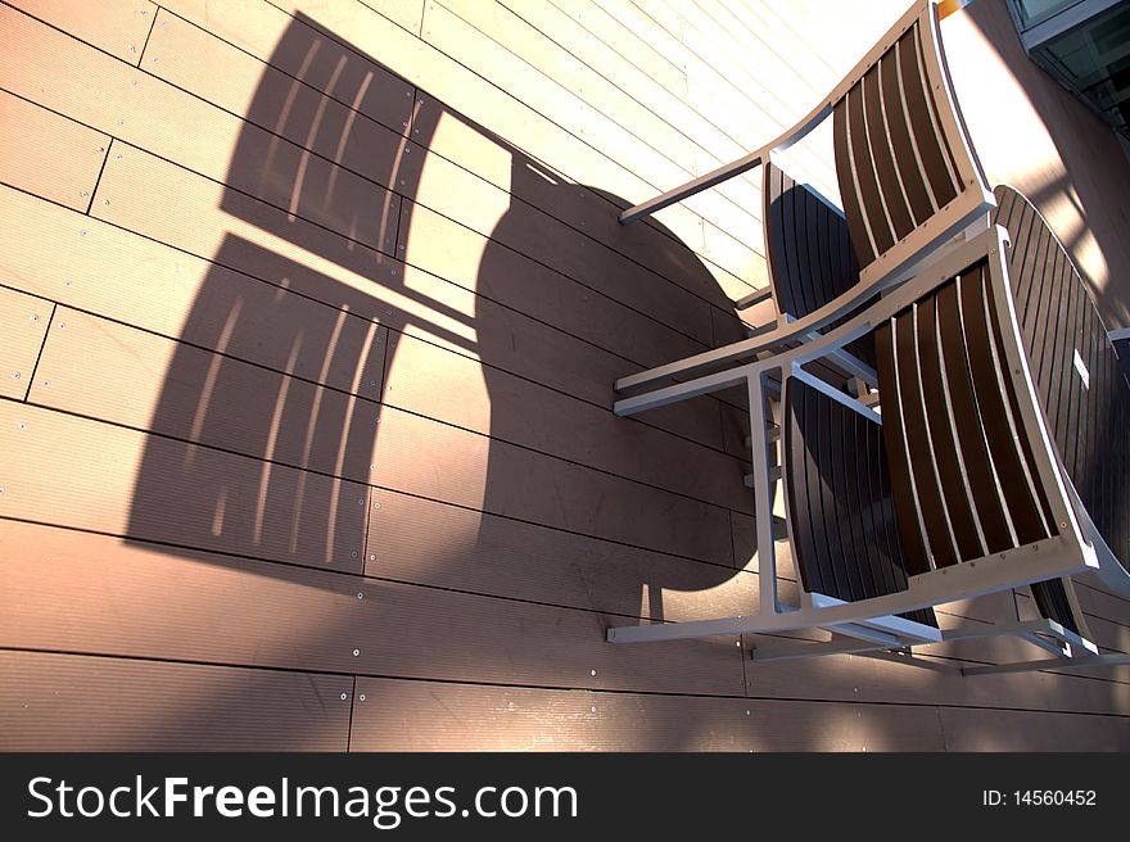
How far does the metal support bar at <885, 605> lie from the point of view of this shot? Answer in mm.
1670 millimetres

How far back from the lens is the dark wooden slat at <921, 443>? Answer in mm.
1698 millimetres

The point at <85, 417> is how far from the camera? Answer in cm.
156.1 centimetres

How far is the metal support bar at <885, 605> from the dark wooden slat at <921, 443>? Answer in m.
0.263 metres

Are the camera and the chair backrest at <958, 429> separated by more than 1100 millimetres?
Yep

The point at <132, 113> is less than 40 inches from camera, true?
Nope

